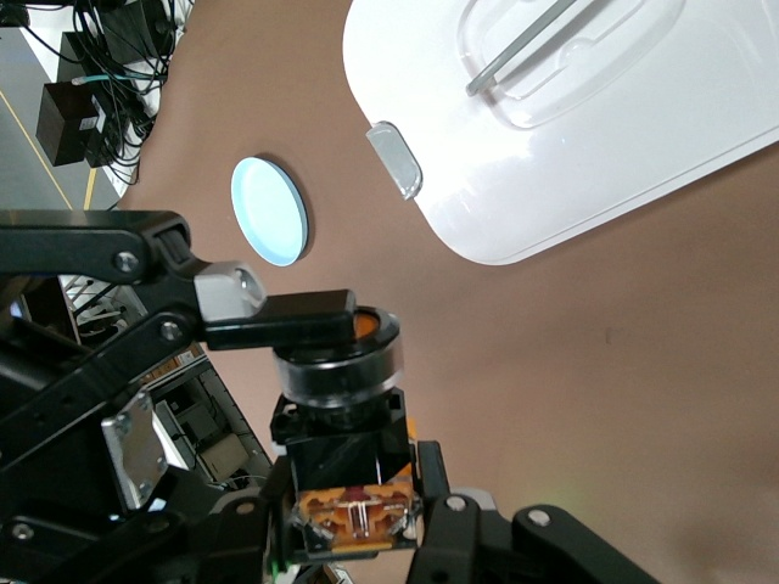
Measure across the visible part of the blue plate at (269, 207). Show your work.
True size ≈ 17.9 cm
Edge pixels: (252, 159), (287, 264)
Apparent size = √((287 - 252)² + (264 - 159)²) = 111 px
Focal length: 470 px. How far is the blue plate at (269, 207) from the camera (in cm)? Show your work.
Depth = focal length × true size / apparent size = 470 × 17.9 / 111 = 75.8 cm
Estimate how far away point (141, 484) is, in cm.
18.1
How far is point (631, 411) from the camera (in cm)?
51.2
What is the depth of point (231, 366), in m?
1.201
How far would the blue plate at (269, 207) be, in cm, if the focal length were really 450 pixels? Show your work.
Depth = focal length × true size / apparent size = 450 × 17.9 / 111 = 72.6 cm
